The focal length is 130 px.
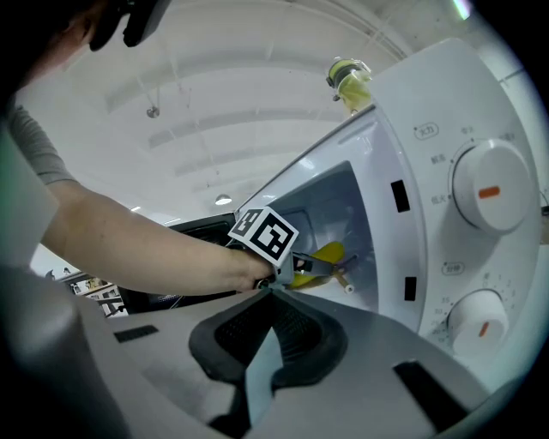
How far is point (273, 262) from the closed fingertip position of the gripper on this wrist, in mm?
71

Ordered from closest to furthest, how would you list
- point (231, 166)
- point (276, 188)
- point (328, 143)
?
point (328, 143) → point (276, 188) → point (231, 166)

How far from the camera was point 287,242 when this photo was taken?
19.2 centimetres

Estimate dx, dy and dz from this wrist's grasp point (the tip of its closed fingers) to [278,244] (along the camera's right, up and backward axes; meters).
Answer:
(0.013, 0.022, -0.078)

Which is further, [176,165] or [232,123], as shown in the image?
[176,165]

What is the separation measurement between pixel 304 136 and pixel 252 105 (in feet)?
7.116

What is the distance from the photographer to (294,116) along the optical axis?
2890 millimetres

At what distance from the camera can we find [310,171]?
13.5 cm

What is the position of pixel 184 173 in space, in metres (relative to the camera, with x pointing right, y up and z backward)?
(-3.043, 1.698, -3.732)

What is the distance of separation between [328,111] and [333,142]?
14.439 ft

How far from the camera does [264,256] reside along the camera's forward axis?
0.570 feet

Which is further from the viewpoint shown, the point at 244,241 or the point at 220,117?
the point at 220,117

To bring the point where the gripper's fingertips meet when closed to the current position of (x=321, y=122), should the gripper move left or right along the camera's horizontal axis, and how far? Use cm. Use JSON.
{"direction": "right", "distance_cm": 144.3}

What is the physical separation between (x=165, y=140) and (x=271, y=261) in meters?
3.918

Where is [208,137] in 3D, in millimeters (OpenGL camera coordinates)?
(-1718, 2226, -2777)

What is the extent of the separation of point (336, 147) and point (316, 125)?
461.1 centimetres

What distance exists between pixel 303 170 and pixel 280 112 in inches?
147.96

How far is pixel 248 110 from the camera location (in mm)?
2402

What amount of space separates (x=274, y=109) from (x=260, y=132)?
0.792 m

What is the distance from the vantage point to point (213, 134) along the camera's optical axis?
2740 millimetres

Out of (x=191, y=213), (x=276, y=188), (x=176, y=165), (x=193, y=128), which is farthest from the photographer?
(x=191, y=213)

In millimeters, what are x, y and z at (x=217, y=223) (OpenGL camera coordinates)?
(-141, 0, -305)

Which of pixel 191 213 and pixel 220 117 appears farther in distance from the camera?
pixel 191 213

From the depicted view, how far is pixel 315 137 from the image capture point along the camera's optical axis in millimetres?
3965

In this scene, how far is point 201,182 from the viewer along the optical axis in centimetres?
449.0

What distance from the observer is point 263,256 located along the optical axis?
0.173m
